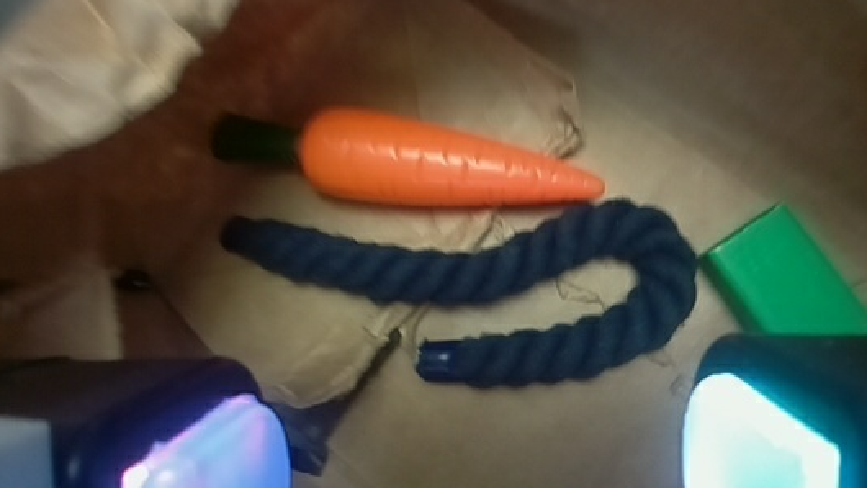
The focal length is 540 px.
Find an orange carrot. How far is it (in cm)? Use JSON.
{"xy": [359, 156], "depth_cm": 16.7}
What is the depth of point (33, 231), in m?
0.112
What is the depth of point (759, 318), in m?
0.156
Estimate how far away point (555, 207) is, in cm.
17.7
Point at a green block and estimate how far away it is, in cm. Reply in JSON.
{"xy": [769, 271], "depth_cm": 15.8}
